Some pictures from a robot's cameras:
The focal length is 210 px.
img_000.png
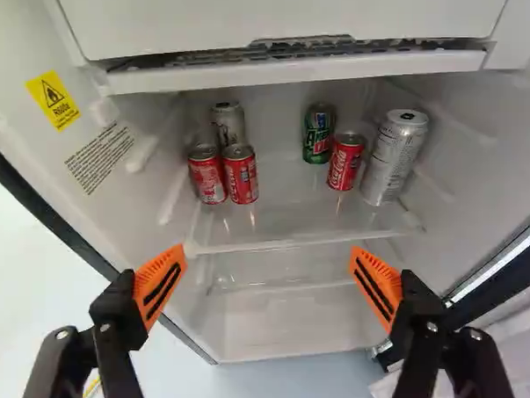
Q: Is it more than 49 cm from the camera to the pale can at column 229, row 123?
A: no
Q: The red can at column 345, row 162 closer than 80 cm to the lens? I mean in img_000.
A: yes
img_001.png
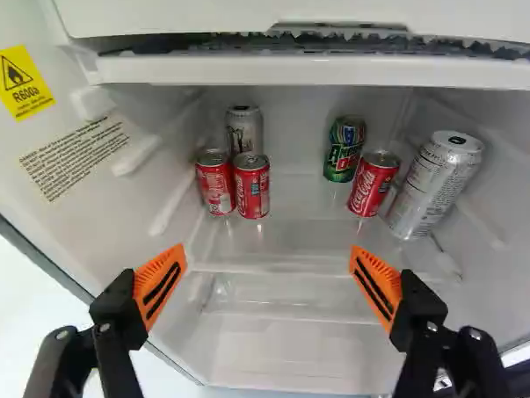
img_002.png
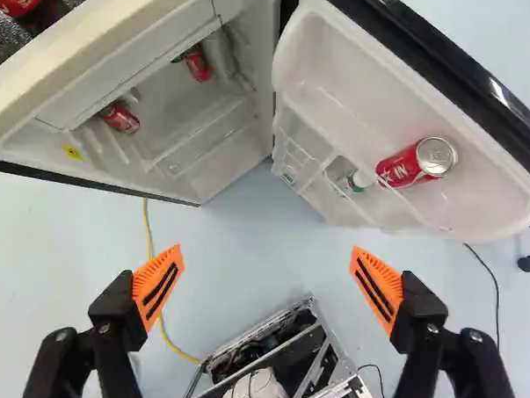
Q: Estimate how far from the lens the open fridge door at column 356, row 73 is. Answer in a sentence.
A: The estimated depth of the open fridge door at column 356, row 73 from the camera is 28.9 cm.
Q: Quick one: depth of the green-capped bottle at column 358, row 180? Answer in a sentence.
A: The photo places the green-capped bottle at column 358, row 180 at a depth of 42.8 cm.
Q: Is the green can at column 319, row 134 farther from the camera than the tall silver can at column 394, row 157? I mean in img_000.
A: yes
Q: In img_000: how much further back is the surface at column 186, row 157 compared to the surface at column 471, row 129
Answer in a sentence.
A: The surface at column 186, row 157 sits deeper in the scene than the surface at column 471, row 129, by 13.6 cm.
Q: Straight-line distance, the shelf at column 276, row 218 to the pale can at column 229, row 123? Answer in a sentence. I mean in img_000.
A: Taking depth into account, the shelf at column 276, row 218 and the pale can at column 229, row 123 are 27.0 cm apart.
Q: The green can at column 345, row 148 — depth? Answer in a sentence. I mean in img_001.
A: The depth of the green can at column 345, row 148 is 38.9 cm.
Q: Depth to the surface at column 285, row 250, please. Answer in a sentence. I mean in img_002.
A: The estimated depth of the surface at column 285, row 250 from the camera is 95.6 cm.
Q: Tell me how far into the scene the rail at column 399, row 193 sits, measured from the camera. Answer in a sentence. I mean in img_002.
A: The distance from the camera to the rail at column 399, row 193 is 33.4 cm.
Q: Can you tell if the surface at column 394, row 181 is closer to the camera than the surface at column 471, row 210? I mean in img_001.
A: no
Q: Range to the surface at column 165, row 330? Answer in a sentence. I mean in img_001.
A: From the lens, the surface at column 165, row 330 is about 27.7 cm away.
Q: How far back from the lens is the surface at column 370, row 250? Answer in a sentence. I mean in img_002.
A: In camera coordinates, the surface at column 370, row 250 has a depth of 95.1 cm.
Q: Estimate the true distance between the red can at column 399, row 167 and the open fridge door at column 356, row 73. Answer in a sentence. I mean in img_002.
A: The segment joining the red can at column 399, row 167 and the open fridge door at column 356, row 73 has a length of 14.3 cm.
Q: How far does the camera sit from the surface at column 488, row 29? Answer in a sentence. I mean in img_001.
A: The estimated depth of the surface at column 488, row 29 from the camera is 11.6 cm.
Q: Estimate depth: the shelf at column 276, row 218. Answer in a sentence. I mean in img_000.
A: The estimated depth of the shelf at column 276, row 218 from the camera is 55.2 cm.
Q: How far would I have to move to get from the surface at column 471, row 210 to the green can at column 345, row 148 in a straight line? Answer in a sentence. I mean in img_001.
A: Between the surface at column 471, row 210 and the green can at column 345, row 148, the distance is 20.4 cm.
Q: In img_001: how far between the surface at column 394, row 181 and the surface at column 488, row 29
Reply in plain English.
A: Straight-line distance, the surface at column 394, row 181 to the surface at column 488, row 29: 23.9 cm.
